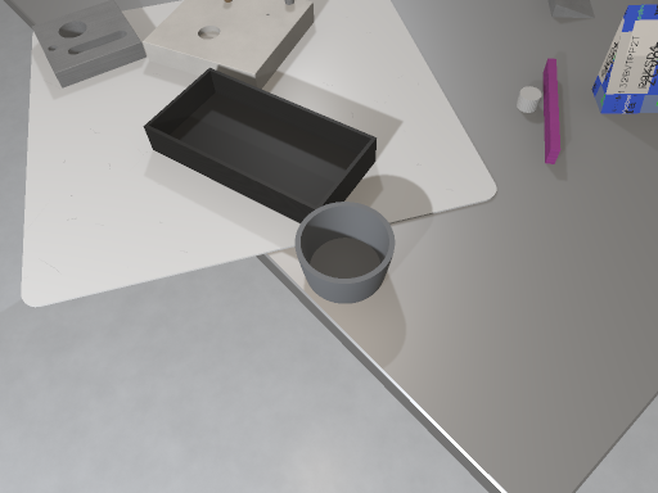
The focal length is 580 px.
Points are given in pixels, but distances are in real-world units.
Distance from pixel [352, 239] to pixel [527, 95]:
27.1cm
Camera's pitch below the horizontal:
56°
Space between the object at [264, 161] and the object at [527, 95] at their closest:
18.3cm
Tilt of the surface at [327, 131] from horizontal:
90°
